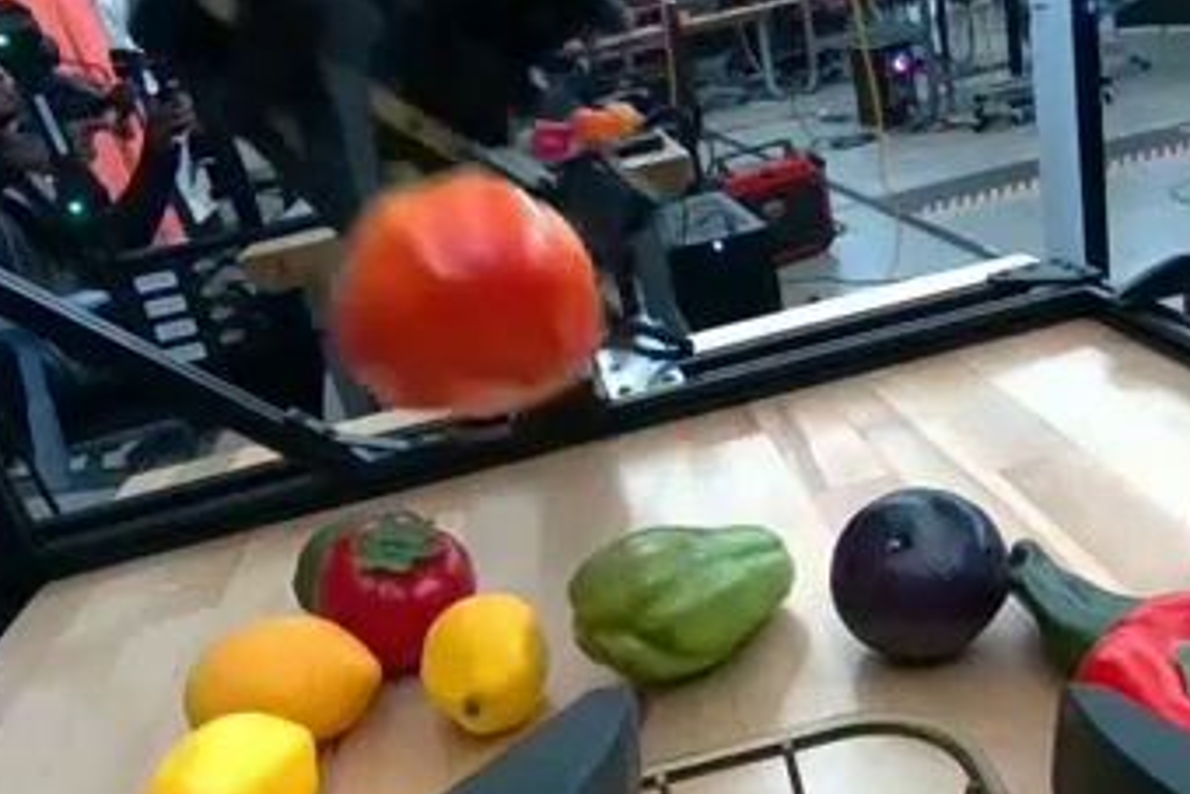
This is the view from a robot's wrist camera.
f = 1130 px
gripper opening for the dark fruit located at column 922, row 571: 2.7 inches
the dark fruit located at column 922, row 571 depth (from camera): 16.7 inches
